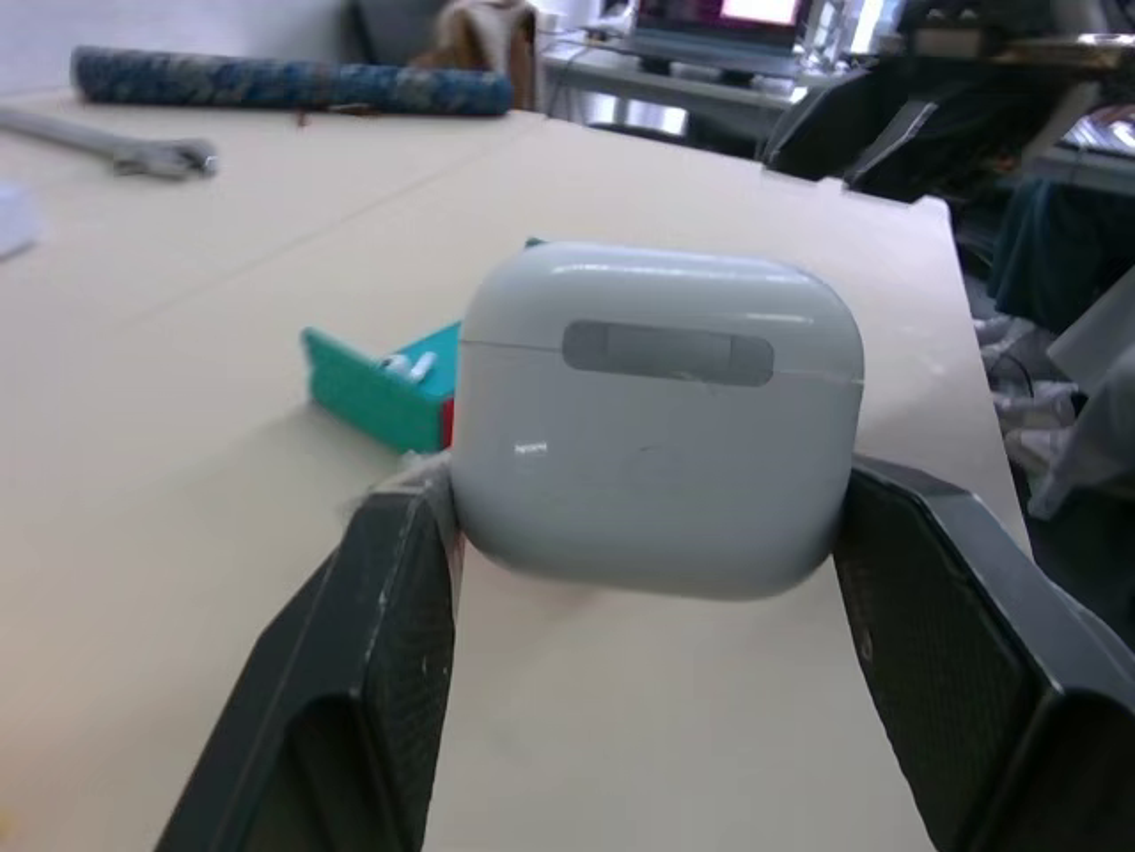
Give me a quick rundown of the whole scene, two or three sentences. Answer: Two dark gripper fingers are in front of a pale tabletop, with a glossy white rounded case between them. Behind it is an open teal box with small white pieces in it, and further back on the table are a metal wrench and a blue patterned roll. The background is a cluttered, blurry workspace with a screen and other equipment.
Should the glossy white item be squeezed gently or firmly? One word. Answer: Gently
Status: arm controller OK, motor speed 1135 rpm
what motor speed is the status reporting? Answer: 1135 rpm
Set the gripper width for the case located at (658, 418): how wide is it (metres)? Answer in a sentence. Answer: Measured across, the case located at (658, 418) comes to 0.050 m.
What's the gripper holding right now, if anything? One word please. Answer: Case
